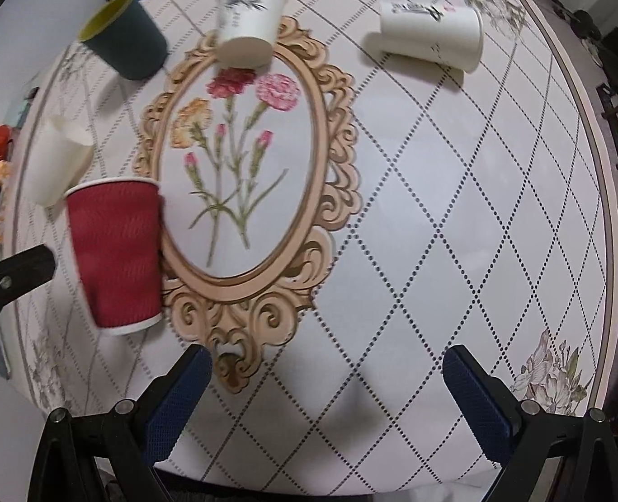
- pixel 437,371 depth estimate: 8.3in
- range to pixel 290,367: 8.7in
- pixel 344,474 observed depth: 8.5in
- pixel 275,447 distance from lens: 8.6in
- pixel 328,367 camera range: 8.6in
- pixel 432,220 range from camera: 8.5in
